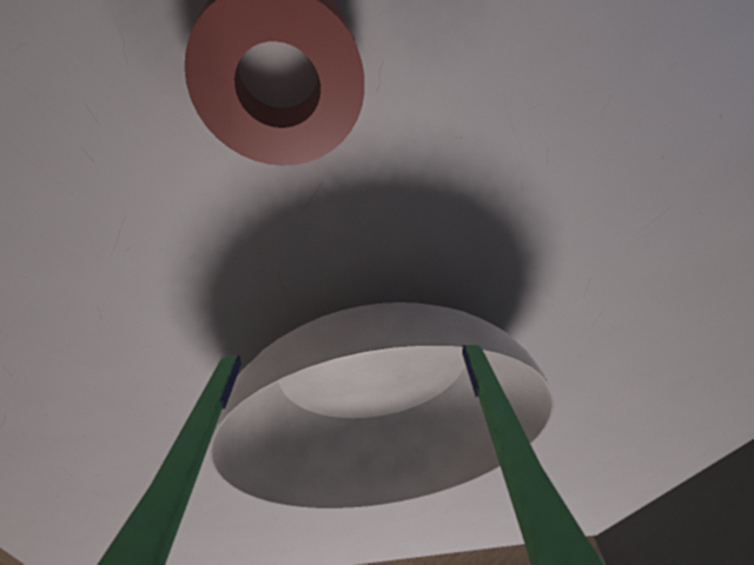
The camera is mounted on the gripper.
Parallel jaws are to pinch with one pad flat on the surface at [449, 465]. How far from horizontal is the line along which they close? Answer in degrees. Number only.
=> 13
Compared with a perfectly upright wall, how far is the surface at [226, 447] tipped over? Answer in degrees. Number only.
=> 14
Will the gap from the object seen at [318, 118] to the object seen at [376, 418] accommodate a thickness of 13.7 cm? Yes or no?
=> no
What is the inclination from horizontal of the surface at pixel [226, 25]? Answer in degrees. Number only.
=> 0
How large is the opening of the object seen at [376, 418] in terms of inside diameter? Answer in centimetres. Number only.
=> 21.9
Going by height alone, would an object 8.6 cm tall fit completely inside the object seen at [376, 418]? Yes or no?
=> no
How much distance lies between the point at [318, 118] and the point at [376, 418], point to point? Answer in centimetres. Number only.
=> 27.9
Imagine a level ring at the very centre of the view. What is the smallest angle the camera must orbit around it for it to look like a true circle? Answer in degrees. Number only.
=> 46
